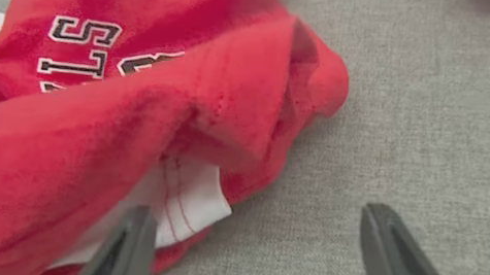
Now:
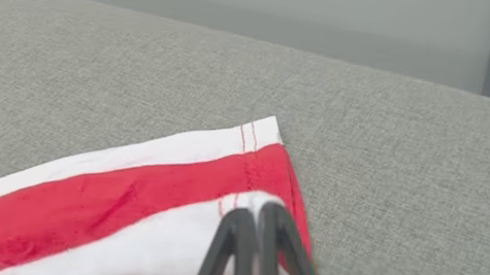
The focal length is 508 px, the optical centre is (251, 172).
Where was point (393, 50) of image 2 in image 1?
out of view
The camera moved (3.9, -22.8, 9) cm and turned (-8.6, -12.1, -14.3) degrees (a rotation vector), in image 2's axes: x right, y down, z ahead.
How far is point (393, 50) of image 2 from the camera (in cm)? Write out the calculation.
Match in image 1: out of view, so can't triangulate
Estimated depth ≈ 56.6 cm
